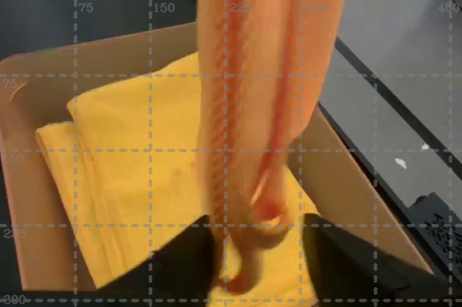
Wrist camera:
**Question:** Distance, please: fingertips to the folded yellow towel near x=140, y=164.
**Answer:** It measures 13.4 centimetres.

